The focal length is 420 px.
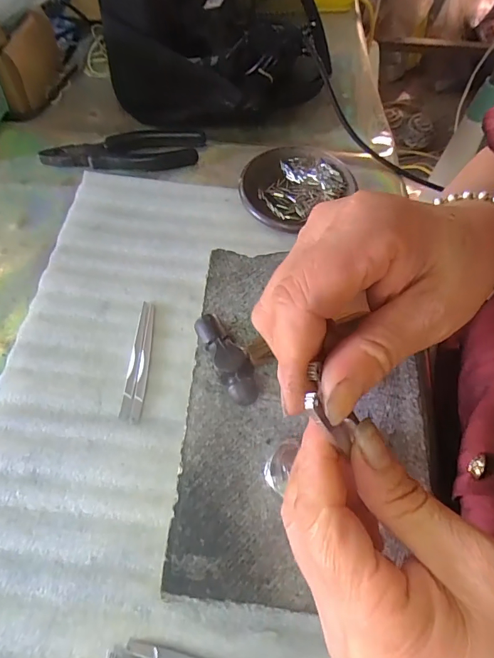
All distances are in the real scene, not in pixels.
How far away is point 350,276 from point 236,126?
16.25 inches

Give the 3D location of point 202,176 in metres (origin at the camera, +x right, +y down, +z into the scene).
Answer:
(-0.047, -0.159, 0.437)

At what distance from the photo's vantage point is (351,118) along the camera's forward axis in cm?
51.3

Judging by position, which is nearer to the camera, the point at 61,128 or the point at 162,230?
the point at 162,230

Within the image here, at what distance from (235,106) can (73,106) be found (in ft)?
0.671

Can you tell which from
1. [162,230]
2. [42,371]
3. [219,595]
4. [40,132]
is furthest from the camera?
[40,132]

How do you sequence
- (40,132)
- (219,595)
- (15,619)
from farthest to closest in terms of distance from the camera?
(40,132), (15,619), (219,595)

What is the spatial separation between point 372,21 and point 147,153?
0.645 meters

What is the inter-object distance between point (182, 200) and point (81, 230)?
0.102m

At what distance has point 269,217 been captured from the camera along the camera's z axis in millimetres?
397

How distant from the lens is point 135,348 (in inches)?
13.52

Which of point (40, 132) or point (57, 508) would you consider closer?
point (57, 508)

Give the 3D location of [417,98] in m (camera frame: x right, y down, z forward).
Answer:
(0.557, -0.754, 1.376)

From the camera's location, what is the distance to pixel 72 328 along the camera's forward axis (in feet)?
1.152

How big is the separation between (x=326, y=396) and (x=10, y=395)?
0.901 ft

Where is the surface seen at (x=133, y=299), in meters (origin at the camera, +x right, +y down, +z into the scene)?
(-0.099, -0.025, 0.367)

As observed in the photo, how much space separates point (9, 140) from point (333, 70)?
0.388 m

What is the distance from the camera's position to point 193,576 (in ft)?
0.733

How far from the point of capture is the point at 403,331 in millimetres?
150

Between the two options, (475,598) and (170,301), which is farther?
(170,301)

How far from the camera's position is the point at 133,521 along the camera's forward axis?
0.285m

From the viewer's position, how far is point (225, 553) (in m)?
0.229

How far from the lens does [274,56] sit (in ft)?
1.527
